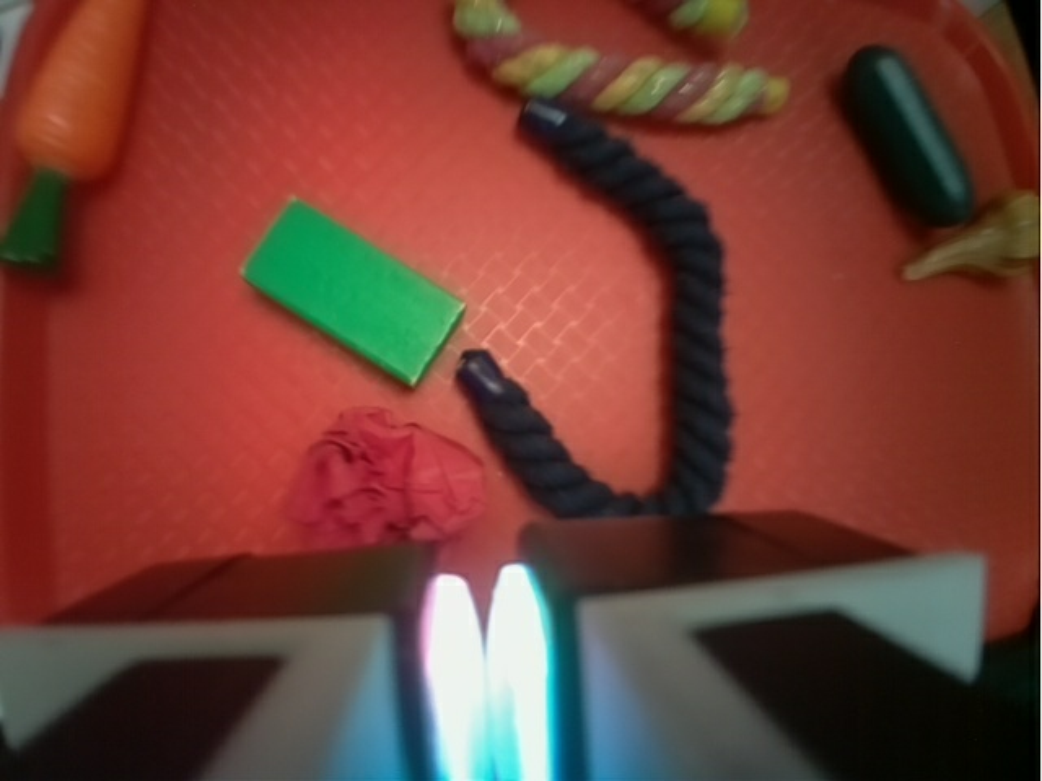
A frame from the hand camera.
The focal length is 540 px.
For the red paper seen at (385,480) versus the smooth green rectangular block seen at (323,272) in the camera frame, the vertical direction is down.
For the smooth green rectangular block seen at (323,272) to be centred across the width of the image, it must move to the right.
